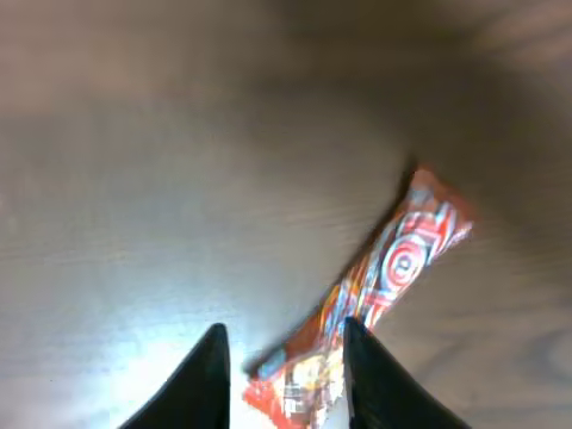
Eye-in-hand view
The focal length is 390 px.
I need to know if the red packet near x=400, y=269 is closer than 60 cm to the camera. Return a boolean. True
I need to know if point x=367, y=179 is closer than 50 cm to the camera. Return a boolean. True
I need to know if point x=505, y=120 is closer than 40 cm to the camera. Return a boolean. True
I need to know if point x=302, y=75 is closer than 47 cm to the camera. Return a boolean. True
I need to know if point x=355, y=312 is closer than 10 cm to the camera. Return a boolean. False
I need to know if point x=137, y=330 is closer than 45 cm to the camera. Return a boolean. True
